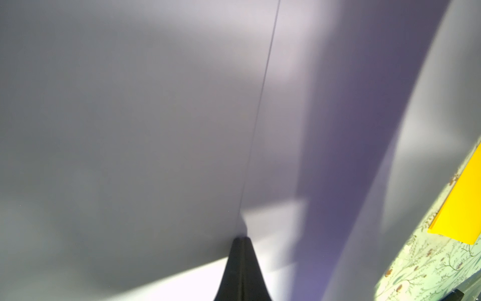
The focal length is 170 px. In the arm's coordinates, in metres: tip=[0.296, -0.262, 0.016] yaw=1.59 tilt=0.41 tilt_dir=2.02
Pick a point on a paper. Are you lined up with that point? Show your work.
Paper: pixel (130, 130)
Spot straight below the gripper: (239, 244)
Error right in the image: about -0.042 m
Error up in the image: about 0.066 m
Image right, in the arm's axes = (cos(yaw), sin(yaw)) = (cos(1.59), sin(1.59)) = (-0.019, 1.000)
Image up, in the arm's axes = (-sin(yaw), cos(yaw)) = (-1.000, -0.019)
Move = error right * image right + error up * image up = -0.042 * (-0.019, 1.000) + 0.066 * (-1.000, -0.019) = (-0.065, -0.043) m
Target = tip + move = (0.296, -0.262) + (-0.065, -0.043) = (0.231, -0.305) m
Distance to move = sqrt((-0.065)^2 + (-0.043)^2) = 0.078 m
Lined up (within 0.02 m)? 0.078 >= 0.02, so no
